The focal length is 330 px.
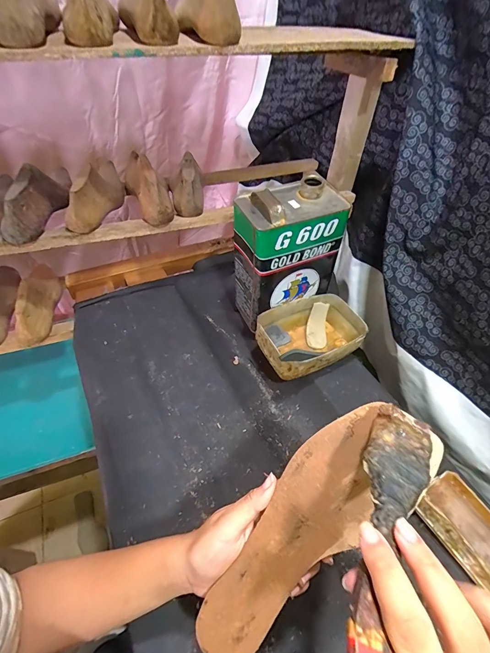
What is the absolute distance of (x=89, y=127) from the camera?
0.74 m

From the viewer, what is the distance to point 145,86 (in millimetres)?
748

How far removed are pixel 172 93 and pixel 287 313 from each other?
2.110 feet

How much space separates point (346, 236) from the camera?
2.691 ft

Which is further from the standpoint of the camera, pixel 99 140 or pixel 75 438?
pixel 99 140

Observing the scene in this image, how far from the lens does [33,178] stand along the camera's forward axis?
53.7 cm

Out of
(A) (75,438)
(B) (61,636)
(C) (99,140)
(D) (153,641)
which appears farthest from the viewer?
(C) (99,140)

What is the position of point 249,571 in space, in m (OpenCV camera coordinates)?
(0.003, 0.197, 0.261)

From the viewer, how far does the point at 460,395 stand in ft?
2.06

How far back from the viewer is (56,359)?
0.89 m

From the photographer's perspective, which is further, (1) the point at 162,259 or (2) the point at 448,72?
(1) the point at 162,259

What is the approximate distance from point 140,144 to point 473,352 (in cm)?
87.8

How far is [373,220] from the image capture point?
0.71m

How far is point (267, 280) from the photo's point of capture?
0.54m

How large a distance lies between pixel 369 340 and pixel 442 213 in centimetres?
37.5

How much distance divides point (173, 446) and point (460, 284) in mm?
548

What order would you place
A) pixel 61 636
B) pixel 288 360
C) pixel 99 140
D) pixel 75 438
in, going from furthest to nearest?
pixel 99 140 > pixel 75 438 > pixel 288 360 > pixel 61 636

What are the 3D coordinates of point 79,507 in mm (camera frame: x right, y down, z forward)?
(-609, 664, 1197)

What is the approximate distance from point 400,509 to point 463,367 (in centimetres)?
53.6

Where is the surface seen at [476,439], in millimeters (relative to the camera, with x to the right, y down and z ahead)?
(437, 213, 613)

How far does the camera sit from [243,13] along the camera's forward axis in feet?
2.61

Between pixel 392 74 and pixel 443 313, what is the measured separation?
41.8 cm

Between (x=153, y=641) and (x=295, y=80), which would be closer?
(x=153, y=641)
